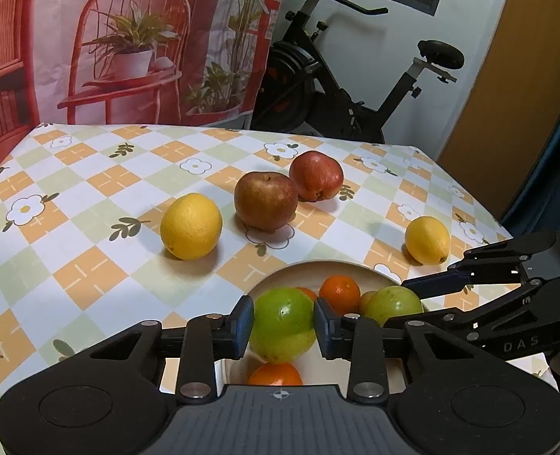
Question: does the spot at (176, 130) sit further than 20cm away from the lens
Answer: yes

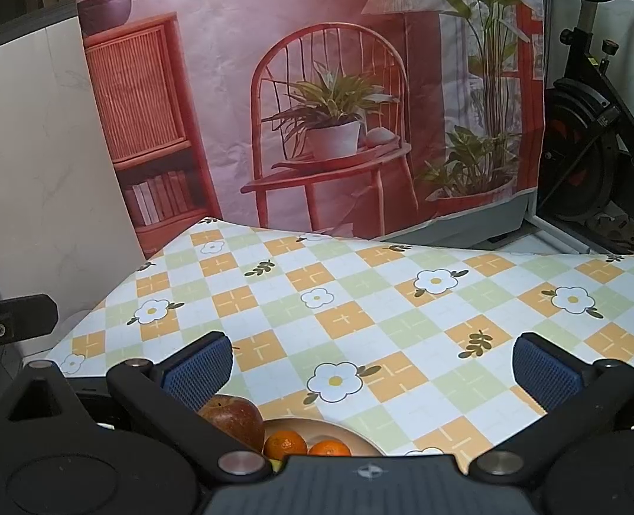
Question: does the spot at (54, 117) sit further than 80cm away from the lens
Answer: yes

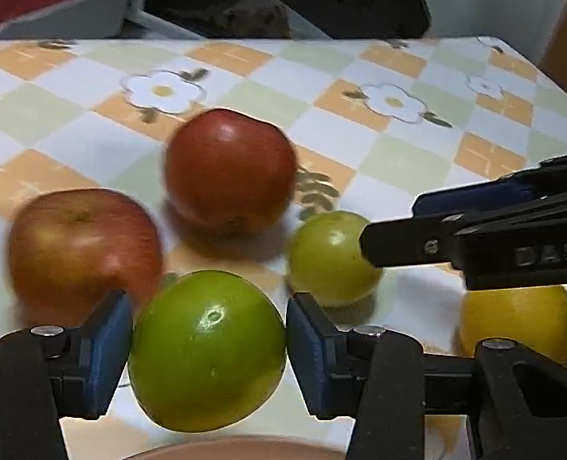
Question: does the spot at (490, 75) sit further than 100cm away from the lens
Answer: no

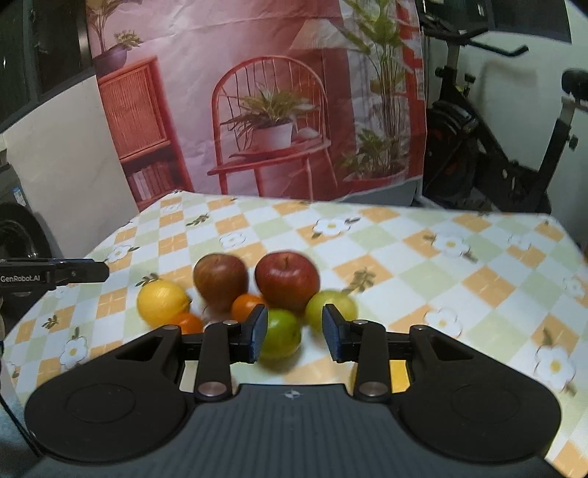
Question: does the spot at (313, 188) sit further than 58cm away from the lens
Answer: yes

